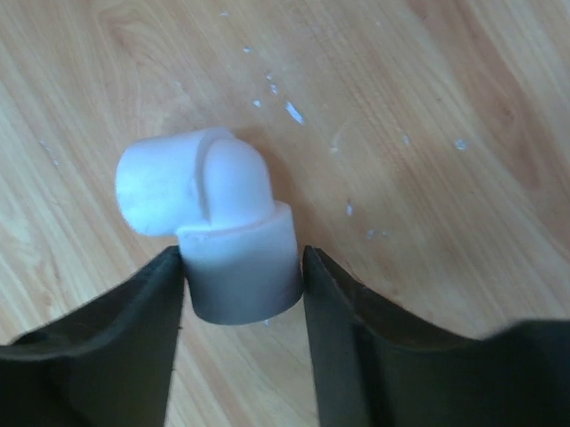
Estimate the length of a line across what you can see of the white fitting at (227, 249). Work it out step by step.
Actual span ≈ 6.4 cm
Edges: (165, 136), (266, 319)
Span in pixels = √((266 − 165)² + (319 − 136)²) = 209 px
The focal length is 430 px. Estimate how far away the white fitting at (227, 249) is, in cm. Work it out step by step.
Distance = focal length × actual span ÷ span in pixels = 430 × 6.4 ÷ 209 = 13.2 cm
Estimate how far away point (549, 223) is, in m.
0.133
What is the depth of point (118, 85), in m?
0.162
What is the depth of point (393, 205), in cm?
14.4
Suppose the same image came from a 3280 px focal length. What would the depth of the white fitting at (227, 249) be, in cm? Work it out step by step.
Distance = focal length × actual span ÷ span in pixels = 3280 × 6.4 ÷ 209 = 100.4 cm
